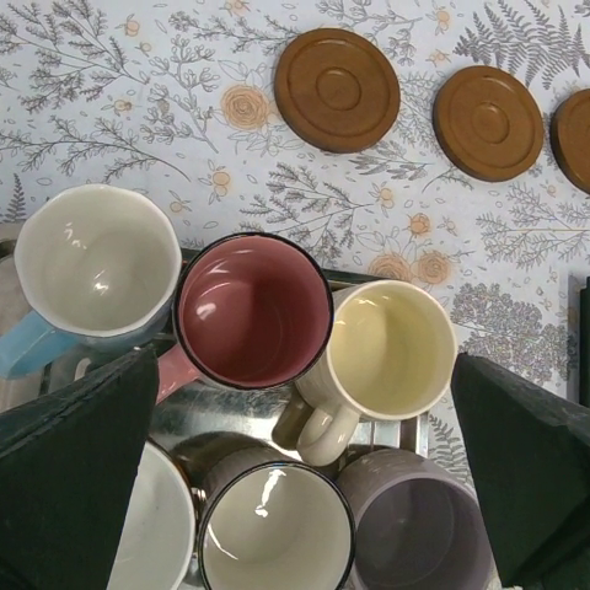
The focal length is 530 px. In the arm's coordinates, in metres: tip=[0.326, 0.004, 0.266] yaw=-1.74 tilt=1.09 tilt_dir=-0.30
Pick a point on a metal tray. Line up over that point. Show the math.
Metal tray: pixel (207, 412)
Spot straight below the gripper: (241, 386)
Gap right in the image ≈ -0.009 m
Gap up in the image ≈ -0.014 m
Image right, in the arm's axes = (cos(yaw), sin(yaw)) = (cos(-1.74), sin(-1.74)) = (-0.168, -0.986)
Image up, in the arm's axes = (-sin(yaw), cos(yaw)) = (0.986, -0.168)
Move = gap right · image right + gap up · image up = -0.009 · (-0.168, -0.986) + (-0.014) · (0.986, -0.168) = (-0.012, 0.011) m
New position = tip + move = (0.326, 0.004) + (-0.012, 0.011) = (0.314, 0.015) m
Distance to move = √((-0.012)² + 0.011²) = 0.016 m
Lined up already (within 0.02 m)? 0.016 < 0.02, so yes
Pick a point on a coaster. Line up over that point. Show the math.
Coaster: pixel (337, 89)
Spot straight below the gripper: (241, 386)
Gap right in the image ≈ 0.086 m
Gap up in the image ≈ 0.255 m
Image right, in the arm's axes = (cos(yaw), sin(yaw)) = (cos(-1.74), sin(-1.74)) = (-0.168, -0.986)
Image up, in the arm's axes = (-sin(yaw), cos(yaw)) = (0.986, -0.168)
Move = gap right · image right + gap up · image up = 0.086 · (-0.168, -0.986) + 0.255 · (0.986, -0.168) = (0.237, -0.128) m
New position = tip + move = (0.326, 0.004) + (0.237, -0.128) = (0.563, -0.124) m
Distance to move = √(0.237² + (-0.128)²) = 0.269 m
Lined up already (within 0.02 m)? 0.269 ≥ 0.02, so no
